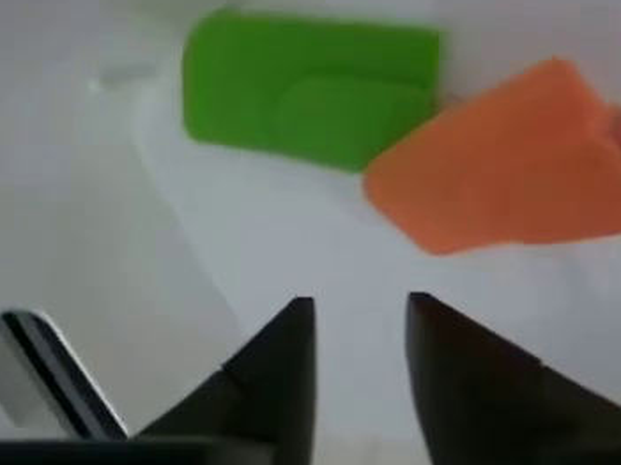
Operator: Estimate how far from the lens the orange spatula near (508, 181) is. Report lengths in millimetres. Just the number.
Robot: 121
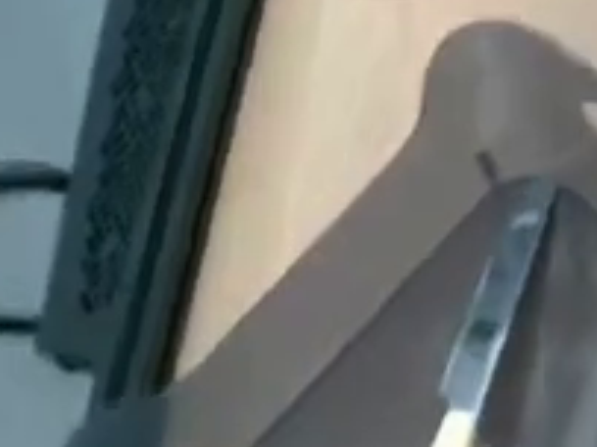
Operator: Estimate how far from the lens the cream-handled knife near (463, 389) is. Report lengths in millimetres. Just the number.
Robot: 298
